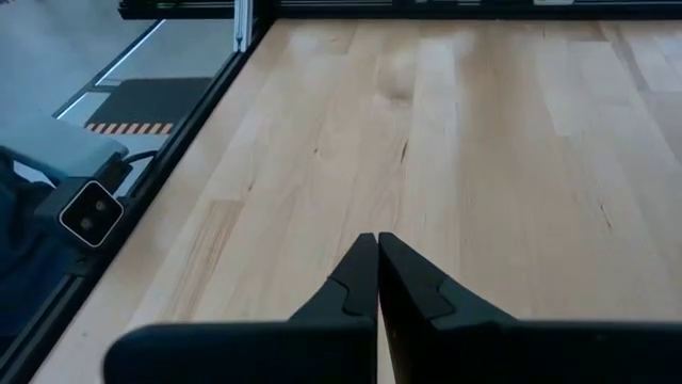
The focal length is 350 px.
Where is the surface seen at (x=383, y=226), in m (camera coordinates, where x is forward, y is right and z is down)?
(0.286, 0.036, 0.030)

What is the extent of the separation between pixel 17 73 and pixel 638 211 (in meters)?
3.26

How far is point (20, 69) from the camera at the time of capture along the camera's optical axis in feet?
7.65

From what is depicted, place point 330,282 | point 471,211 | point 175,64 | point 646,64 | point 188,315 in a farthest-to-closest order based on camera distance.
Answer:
point 175,64, point 646,64, point 471,211, point 188,315, point 330,282

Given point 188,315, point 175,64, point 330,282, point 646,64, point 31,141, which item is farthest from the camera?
point 175,64

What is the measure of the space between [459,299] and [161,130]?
6.425 feet

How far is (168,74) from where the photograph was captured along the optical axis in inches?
83.73

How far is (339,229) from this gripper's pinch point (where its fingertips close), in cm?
17.9

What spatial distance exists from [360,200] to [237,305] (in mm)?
132

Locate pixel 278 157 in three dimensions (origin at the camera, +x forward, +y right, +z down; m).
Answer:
(0.351, -0.062, -0.034)

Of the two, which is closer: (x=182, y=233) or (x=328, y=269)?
(x=328, y=269)

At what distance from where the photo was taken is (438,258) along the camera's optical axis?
10.33 inches

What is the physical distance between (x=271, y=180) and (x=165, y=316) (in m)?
0.14

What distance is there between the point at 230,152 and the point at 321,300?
0.33 metres

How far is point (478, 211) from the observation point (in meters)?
0.29

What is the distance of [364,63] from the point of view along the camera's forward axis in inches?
17.78

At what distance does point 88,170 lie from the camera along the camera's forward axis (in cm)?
29.9

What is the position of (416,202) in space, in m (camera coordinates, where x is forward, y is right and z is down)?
(0.299, 0.066, 0.010)

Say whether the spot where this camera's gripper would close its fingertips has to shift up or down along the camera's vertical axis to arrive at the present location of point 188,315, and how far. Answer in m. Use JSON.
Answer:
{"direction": "down", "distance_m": 0.073}

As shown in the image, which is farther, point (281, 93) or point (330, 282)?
point (281, 93)

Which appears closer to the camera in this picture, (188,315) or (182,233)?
(188,315)

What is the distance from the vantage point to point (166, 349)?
3.5 cm

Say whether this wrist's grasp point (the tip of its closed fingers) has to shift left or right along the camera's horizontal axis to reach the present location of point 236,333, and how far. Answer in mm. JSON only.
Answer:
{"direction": "left", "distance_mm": 21}

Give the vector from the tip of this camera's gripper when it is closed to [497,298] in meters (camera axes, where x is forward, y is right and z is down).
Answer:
(0.129, 0.099, 0.057)

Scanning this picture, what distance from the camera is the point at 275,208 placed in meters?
0.31

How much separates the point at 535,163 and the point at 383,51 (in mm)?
255

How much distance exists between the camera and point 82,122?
1882 millimetres
